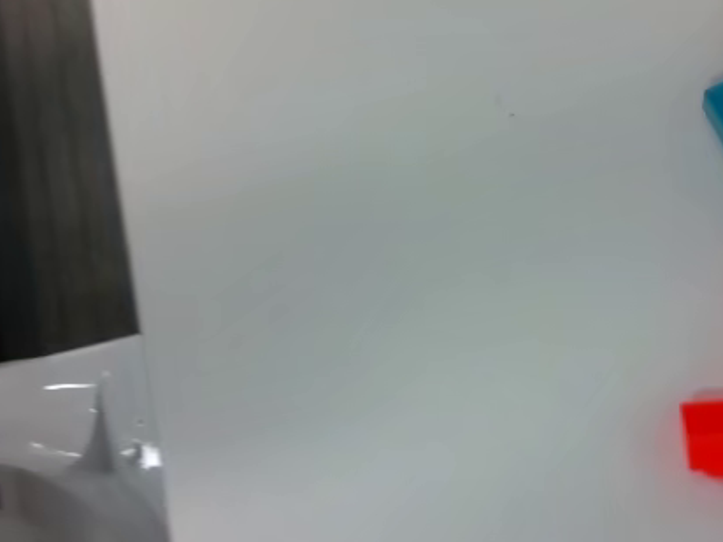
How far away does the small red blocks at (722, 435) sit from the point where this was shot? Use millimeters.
226 millimeters
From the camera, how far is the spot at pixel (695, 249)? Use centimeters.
24.5 centimeters
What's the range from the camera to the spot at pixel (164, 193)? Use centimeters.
27.9 centimeters
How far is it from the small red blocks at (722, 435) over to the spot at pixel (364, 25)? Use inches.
5.3 inches
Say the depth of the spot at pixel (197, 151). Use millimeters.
280 millimeters
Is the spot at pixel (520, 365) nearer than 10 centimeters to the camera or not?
No
